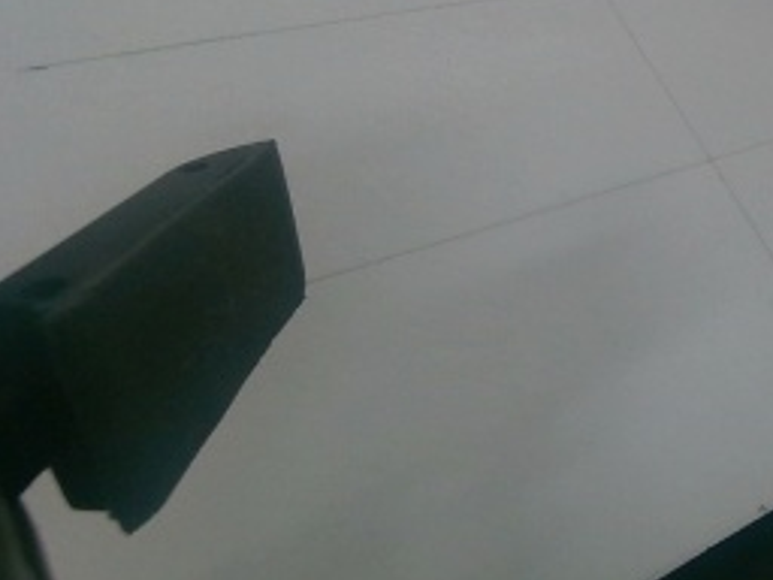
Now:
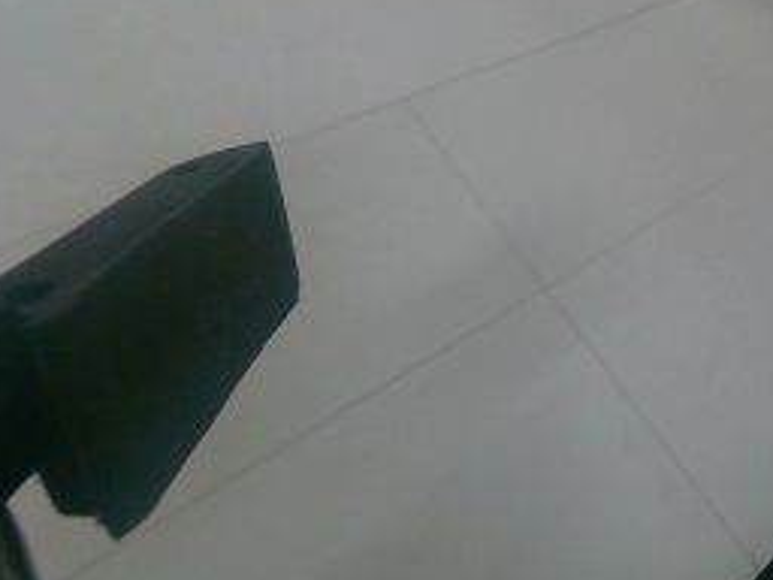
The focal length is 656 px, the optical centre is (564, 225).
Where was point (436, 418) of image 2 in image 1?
[607, 241]
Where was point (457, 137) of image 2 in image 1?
[643, 23]
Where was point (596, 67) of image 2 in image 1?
out of view
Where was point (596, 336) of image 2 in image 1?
[753, 209]
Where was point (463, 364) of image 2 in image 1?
[634, 203]
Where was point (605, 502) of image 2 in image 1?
[748, 345]
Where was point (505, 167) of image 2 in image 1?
[684, 55]
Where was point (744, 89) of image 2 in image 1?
out of view
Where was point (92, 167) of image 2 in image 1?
out of view
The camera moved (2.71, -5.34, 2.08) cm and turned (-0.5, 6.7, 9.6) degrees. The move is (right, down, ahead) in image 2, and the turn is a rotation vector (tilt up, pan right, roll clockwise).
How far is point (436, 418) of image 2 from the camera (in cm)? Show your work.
In image 1: (607, 241)
Lens distortion: small
Corrected for the turn = (607, 241) rotated by (0.5, -6.7, -9.6) degrees = (532, 234)
Disparity in y = 234 - 418 = -184 px
Pixels from centre = 234 - 225 = 9 px
Depth = (focal length * move down - pixels from centre * move ahead) / disparity = (656 * (-5.34) - 9 * 2.08) / (-184) = (-3503.04 - 18.72) / (-184) = -3521.76 / (-184) = 19.1 cm
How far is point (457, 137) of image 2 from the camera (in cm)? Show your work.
In image 1: (643, 23)
Lens distortion: small
Corrected for the turn = (643, 23) rotated by (0.5, -6.7, -9.6) degrees = (531, 14)
Disparity in y = 14 - 137 = -123 px
Pixels from centre = 14 - 225 = -211 px
Depth = (focal length * move down - pixels from centre * move ahead) / disparity = (656 * (-5.34) - (-211) * 2.08) / (-123) = (-3503.04 - (-438.88)) / (-123) = -3064.16 / (-123) = 24.9 cm
